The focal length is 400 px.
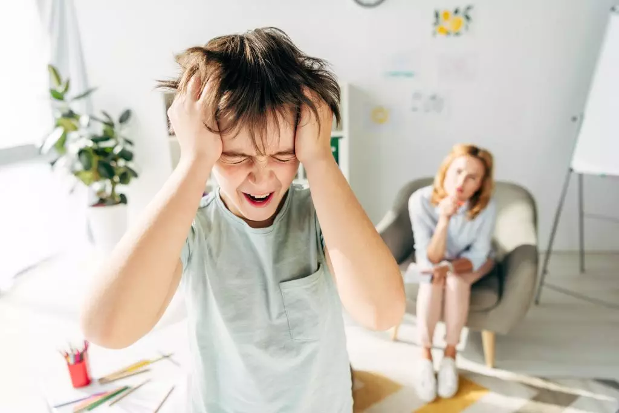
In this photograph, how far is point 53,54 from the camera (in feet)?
8.87

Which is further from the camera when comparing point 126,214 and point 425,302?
point 126,214

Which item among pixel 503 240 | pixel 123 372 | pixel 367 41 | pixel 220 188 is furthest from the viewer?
pixel 367 41

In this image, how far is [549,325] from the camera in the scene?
6.96ft

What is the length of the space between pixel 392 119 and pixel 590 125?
115 centimetres

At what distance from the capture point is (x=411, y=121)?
9.23ft

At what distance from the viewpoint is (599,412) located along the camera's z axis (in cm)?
155

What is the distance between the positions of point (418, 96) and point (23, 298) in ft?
9.36

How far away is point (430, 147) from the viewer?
2.85 meters

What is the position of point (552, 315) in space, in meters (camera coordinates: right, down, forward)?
(1.34, 0.60, 2.21)

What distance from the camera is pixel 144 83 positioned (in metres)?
2.84

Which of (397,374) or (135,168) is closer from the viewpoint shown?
(397,374)

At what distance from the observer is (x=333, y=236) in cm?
57

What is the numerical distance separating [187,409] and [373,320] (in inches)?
20.2

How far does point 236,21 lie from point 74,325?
2.11 meters

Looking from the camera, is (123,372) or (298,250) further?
(123,372)

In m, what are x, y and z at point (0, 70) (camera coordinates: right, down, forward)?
(-1.84, -0.81, 2.40)

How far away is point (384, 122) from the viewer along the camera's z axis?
2824 millimetres

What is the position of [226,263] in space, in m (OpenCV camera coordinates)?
(-0.14, 0.10, 0.69)

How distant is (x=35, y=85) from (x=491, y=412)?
10.4 ft

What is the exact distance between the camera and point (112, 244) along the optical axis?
2.68 m

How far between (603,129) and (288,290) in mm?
2322

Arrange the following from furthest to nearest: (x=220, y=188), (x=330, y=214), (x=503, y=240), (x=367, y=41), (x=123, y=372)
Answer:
(x=367, y=41) → (x=503, y=240) → (x=123, y=372) → (x=220, y=188) → (x=330, y=214)
